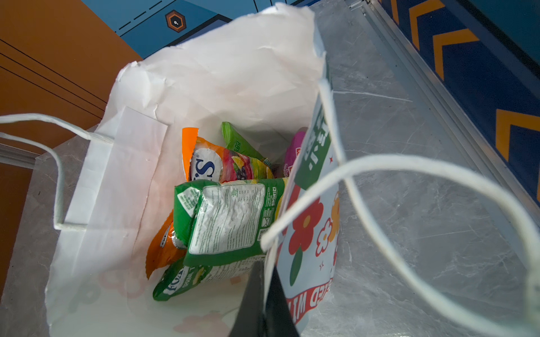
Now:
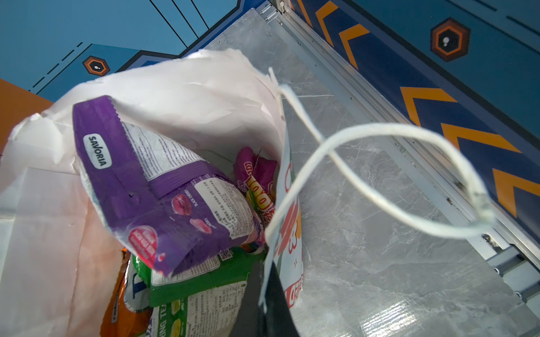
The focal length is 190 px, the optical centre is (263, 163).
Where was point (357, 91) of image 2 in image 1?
[437, 104]
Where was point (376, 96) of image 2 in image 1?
[458, 114]
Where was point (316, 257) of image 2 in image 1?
[358, 260]
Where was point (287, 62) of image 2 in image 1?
[365, 56]
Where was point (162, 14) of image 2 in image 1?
out of view
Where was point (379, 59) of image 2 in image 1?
[480, 73]
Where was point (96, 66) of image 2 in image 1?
[175, 22]
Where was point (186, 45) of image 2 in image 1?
hidden
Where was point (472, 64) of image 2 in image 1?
out of view
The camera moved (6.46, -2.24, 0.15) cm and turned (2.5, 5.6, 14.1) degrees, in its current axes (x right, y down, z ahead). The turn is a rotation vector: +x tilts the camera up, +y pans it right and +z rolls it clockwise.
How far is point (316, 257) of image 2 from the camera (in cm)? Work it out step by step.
In image 1: (358, 260)
Lens distortion: small
Without the rotation = (358, 260) rotated by (-2.5, -5.6, -14.1) degrees = (358, 242)
Disparity in x = 358 - 316 = 42 px
Pixels from centre = 358 - 263 = 95 px
Depth = (focal length × move right - pixels from centre × move ahead) / disparity = (190 × 6.46 - 95 × 0.15) / 42 = (1227.4 - 14.25) / 42 = 1213.15 / 42 = 28.9 cm
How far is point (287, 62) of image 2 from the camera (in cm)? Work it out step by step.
In image 1: (365, 56)
Lens distortion: small, but non-square pixels can throw off triangulation
Depth by eye ≈ 41.1 cm
